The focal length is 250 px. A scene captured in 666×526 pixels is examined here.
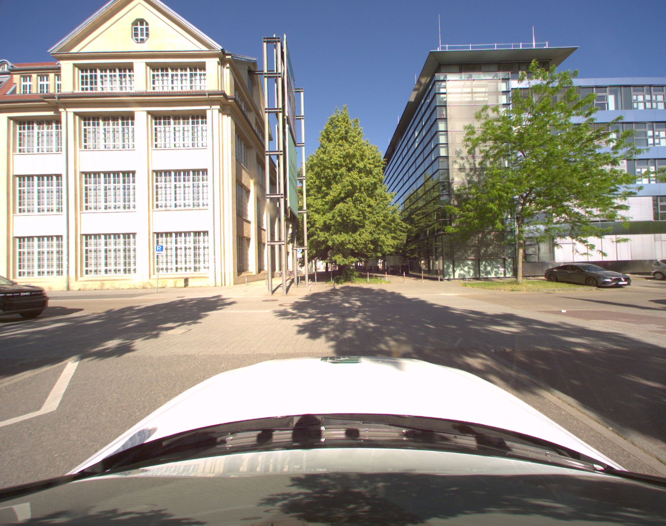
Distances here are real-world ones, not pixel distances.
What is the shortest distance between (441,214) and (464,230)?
325 inches

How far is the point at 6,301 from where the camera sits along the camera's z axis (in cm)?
761

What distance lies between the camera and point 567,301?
10446 mm

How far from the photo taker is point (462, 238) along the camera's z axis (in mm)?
19224

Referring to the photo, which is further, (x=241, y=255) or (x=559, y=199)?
(x=241, y=255)

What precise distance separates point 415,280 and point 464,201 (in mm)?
7670

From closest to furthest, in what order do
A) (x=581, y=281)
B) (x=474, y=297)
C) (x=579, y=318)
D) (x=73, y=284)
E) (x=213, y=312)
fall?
(x=579, y=318) < (x=213, y=312) < (x=474, y=297) < (x=581, y=281) < (x=73, y=284)

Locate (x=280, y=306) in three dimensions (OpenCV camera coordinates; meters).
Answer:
(-2.34, 1.82, 10.21)

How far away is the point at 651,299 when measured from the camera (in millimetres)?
10378

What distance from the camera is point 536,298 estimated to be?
37.3 feet

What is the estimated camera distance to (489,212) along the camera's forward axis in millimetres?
17830

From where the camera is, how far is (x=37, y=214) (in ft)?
71.0

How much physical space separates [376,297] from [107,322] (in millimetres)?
10511

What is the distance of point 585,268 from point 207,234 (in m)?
29.0

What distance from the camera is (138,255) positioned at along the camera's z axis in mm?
20616

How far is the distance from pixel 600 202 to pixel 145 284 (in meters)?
32.3

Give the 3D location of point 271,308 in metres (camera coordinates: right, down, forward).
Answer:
(-2.61, 1.81, 9.86)

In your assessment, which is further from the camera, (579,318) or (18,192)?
(18,192)

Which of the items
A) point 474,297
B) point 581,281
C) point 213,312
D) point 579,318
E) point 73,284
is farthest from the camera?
point 73,284

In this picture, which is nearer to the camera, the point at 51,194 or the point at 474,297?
the point at 474,297

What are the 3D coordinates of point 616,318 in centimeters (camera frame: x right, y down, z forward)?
(741, 150, 662)

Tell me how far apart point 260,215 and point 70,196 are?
54.3 ft

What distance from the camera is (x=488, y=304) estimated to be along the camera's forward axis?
31.8 feet
